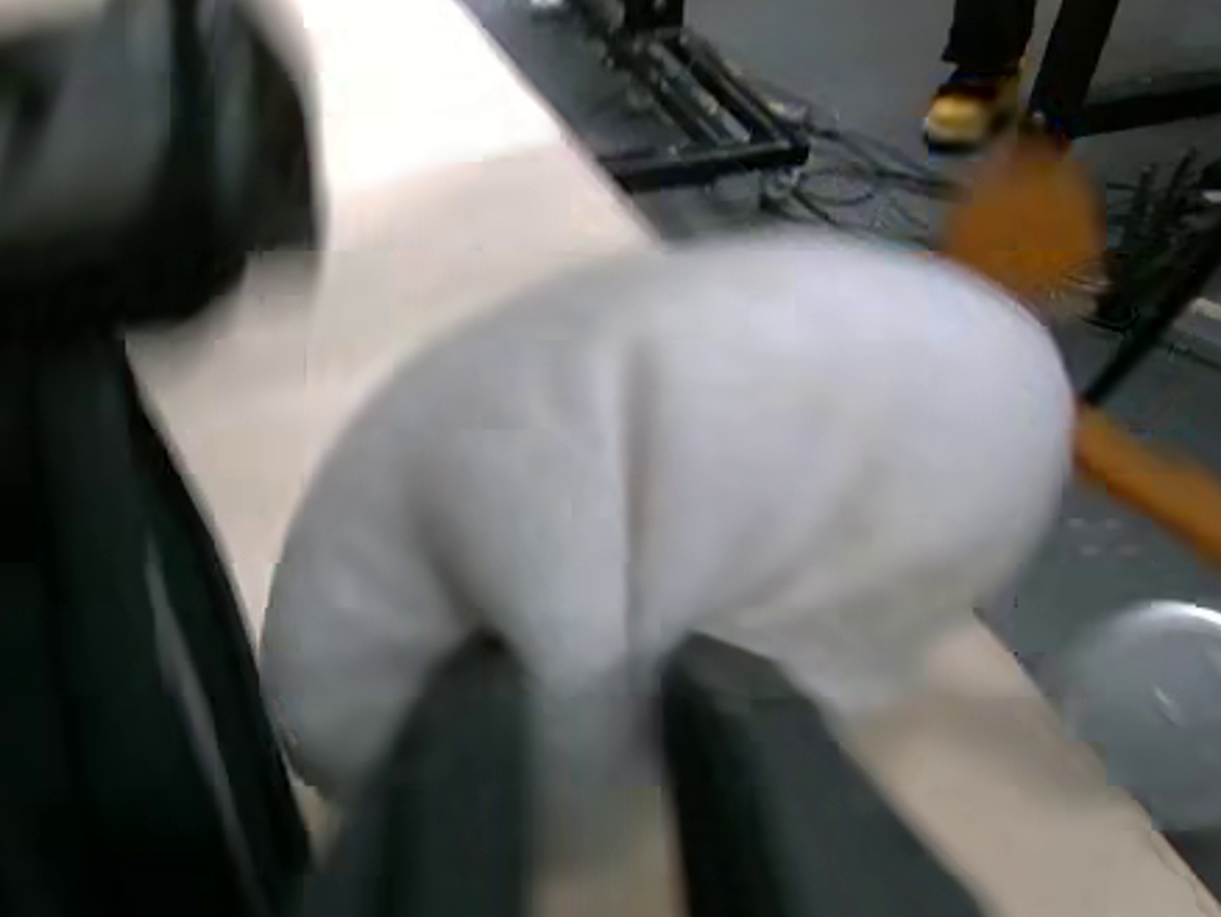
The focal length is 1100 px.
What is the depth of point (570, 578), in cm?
9.0
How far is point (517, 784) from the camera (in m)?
0.07
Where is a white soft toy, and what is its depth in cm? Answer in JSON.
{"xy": [790, 444], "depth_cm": 9.4}
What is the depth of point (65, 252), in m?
0.08
